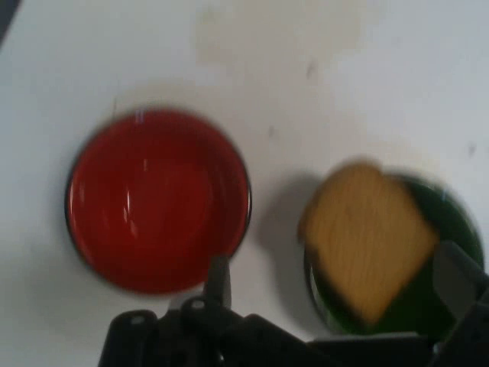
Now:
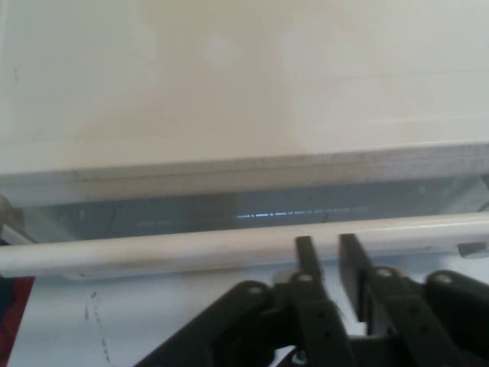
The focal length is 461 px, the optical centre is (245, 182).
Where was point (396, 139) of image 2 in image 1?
out of view
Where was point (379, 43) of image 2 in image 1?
out of view
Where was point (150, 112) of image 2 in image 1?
out of view
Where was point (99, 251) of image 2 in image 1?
out of view
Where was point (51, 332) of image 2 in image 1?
out of view
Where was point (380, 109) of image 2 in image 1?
out of view
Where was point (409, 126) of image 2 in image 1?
out of view
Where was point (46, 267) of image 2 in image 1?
out of view
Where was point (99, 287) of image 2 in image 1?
out of view
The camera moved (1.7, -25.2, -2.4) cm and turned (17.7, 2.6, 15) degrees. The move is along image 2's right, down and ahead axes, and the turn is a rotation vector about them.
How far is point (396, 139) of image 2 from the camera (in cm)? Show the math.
Same point in image 1: out of view, so can't triangulate
Depth by eye ~ 30.3 cm
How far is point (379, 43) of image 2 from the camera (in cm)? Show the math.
Same point in image 1: out of view, so can't triangulate
Depth by eye ~ 33.3 cm
